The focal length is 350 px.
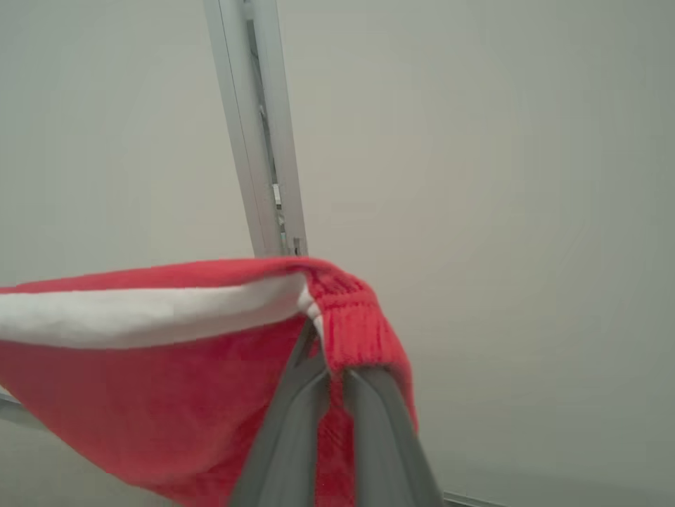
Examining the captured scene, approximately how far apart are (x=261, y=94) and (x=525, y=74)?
0.856 feet

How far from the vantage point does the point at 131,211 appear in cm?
51.6

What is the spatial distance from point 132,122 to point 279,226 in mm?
239

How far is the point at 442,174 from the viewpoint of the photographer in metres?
0.364

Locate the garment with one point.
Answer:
(162,366)

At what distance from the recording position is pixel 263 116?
403 mm

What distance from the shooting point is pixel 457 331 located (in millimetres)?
415

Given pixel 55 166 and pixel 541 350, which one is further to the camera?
pixel 55 166

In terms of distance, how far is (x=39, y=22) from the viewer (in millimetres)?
457

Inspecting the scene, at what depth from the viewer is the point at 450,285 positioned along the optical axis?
0.399 metres

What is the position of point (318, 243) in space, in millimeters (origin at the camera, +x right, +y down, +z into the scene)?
(-24, -13, 440)

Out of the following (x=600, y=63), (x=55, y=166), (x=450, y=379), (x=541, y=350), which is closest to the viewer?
(x=600, y=63)

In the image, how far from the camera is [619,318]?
13.70 inches

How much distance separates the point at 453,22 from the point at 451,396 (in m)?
0.414

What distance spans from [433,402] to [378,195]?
289mm

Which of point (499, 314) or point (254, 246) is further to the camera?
point (254, 246)

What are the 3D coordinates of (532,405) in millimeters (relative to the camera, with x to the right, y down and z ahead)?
(237, 184, 412)

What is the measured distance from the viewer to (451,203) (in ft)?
1.217
